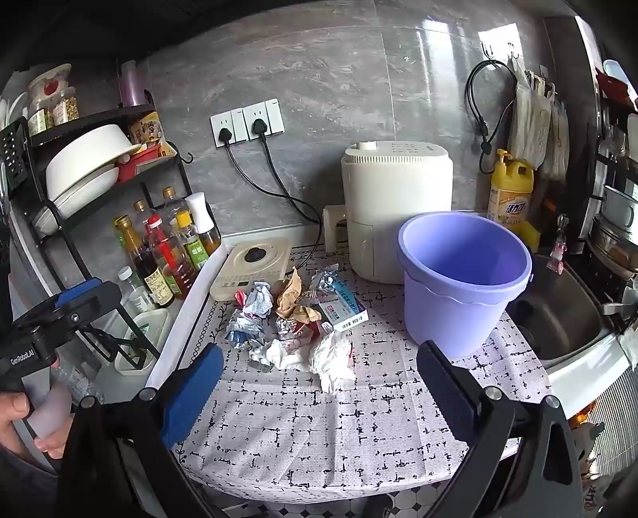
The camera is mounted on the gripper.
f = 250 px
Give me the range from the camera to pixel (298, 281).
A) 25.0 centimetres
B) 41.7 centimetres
B
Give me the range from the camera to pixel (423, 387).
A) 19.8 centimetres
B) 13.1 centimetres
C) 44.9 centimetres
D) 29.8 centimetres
D
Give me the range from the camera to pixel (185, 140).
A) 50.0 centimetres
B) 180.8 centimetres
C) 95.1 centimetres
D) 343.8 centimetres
A
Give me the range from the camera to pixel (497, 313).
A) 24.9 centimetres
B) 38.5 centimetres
A
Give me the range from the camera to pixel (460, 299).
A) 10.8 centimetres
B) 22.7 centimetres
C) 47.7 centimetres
B
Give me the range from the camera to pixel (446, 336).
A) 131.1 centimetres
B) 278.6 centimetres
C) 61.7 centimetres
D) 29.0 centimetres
D
